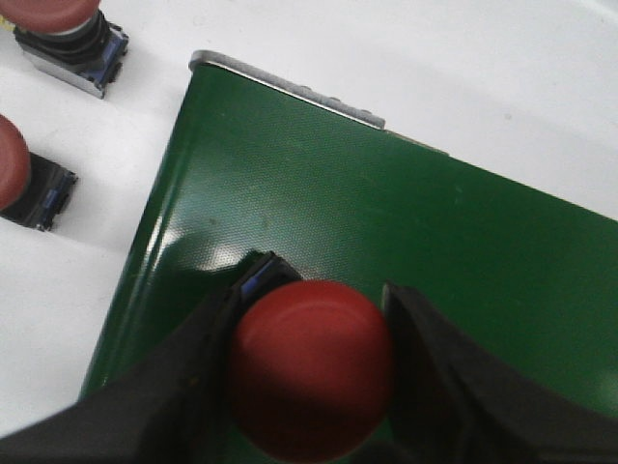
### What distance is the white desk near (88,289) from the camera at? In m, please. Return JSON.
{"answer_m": 0.226}

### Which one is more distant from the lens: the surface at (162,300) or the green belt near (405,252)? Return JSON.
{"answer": "green belt near (405,252)"}

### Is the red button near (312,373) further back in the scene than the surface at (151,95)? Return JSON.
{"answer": false}

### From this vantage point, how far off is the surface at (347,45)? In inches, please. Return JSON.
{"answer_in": 10.7}

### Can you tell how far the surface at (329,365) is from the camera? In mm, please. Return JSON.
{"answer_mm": 102}

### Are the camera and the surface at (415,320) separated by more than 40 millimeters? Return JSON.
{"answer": true}

